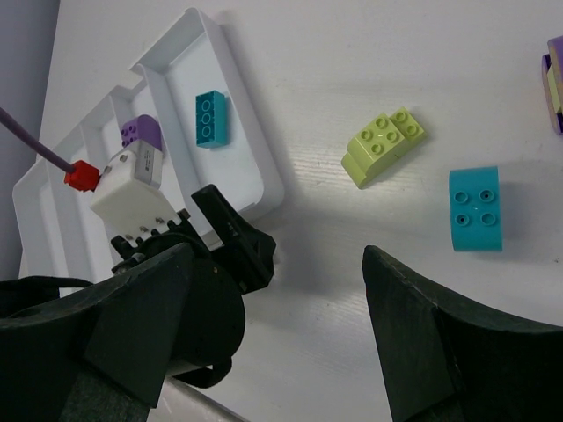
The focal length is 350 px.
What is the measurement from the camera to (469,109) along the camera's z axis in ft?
0.977

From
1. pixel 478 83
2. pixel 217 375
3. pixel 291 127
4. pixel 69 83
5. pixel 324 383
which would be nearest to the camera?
pixel 217 375

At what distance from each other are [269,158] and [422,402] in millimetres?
328

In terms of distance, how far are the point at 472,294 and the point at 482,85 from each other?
17.9cm

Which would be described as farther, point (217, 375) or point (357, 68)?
point (357, 68)

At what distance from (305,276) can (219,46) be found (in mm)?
291

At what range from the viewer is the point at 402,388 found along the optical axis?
96 mm

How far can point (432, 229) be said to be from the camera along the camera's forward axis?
1.007 feet

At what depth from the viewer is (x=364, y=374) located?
1.080ft

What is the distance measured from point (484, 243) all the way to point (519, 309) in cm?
7.9

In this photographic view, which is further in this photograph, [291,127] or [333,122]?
[291,127]

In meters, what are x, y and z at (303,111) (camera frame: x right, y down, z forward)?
(0.017, -0.107, 0.378)

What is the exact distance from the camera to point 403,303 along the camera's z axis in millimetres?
95

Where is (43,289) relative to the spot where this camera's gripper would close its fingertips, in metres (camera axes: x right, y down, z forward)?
(-0.131, 0.026, 0.041)

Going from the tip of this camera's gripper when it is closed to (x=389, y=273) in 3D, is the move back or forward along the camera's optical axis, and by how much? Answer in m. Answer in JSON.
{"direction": "back", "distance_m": 0.041}

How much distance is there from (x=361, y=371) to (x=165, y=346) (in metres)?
0.263

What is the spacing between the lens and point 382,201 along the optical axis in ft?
1.085

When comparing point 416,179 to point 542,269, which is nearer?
point 542,269

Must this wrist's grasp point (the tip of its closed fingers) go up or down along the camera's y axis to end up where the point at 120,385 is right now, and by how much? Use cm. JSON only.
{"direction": "down", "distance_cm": 2.7}

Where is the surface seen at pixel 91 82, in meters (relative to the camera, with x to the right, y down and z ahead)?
(-0.336, -0.218, 0.585)

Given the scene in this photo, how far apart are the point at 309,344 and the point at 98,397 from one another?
303 millimetres

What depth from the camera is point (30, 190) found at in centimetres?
62.9

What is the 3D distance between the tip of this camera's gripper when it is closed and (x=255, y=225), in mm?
254

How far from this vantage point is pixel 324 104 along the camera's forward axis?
36.7 centimetres

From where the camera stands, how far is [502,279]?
27.9 cm

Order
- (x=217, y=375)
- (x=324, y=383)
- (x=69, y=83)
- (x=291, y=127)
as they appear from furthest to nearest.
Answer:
(x=69, y=83), (x=291, y=127), (x=324, y=383), (x=217, y=375)

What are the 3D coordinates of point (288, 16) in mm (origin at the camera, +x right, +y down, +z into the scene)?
(1, -222, 394)
